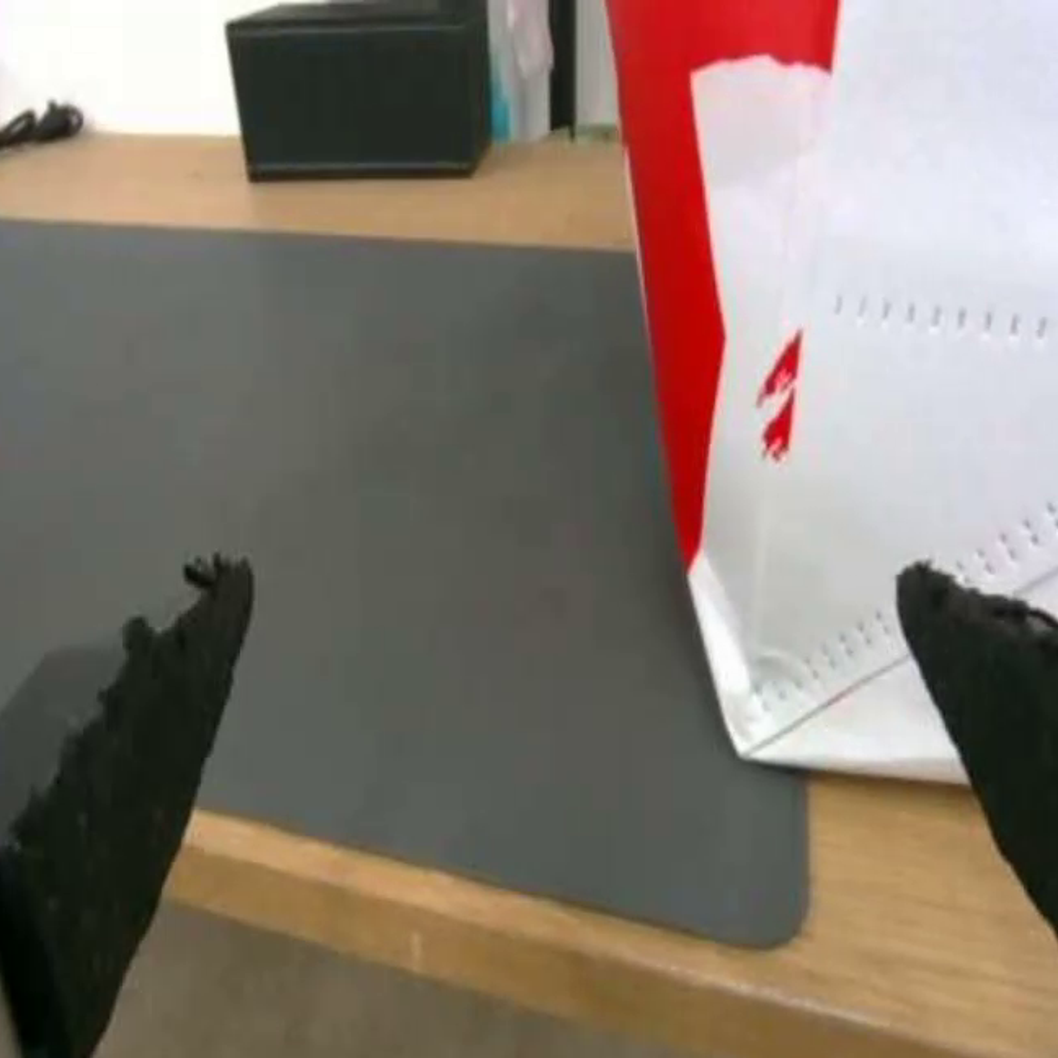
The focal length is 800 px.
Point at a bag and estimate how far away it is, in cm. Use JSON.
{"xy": [969, 250], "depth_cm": 16.3}
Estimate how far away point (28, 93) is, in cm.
90.9
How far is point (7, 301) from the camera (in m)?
0.52
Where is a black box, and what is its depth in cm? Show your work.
Pixel: (364, 87)
Edge pixels: (235, 91), (488, 85)
Span in the image = √((488 - 235)² + (91 - 85)²) = 253 px
Actual span ≈ 21.4 cm
Depth = focal length · actual span / span in the image = 800 · 21.4 / 253 = 67.7 cm
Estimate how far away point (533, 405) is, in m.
0.39
